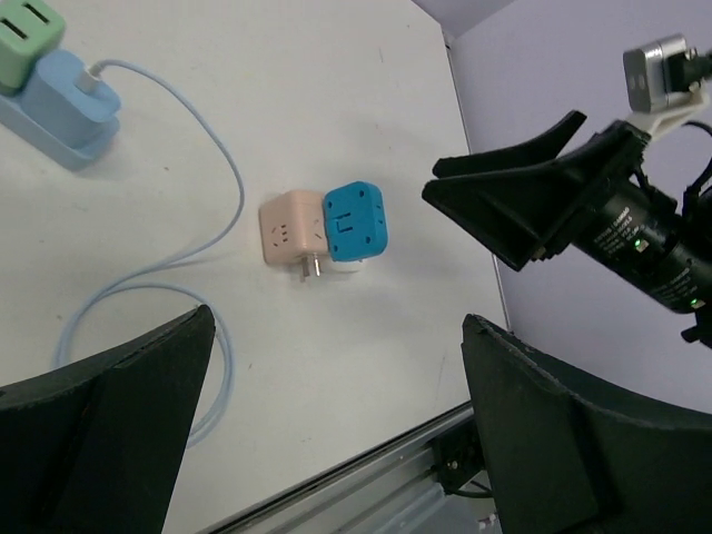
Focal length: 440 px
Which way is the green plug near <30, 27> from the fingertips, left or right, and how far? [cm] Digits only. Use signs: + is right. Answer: -17.2
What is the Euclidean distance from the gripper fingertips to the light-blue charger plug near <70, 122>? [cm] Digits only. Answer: 22.6
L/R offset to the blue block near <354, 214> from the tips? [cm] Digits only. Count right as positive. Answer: 0.3
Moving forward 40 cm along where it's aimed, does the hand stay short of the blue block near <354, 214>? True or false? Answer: False.
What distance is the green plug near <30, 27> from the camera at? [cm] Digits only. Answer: 23.4
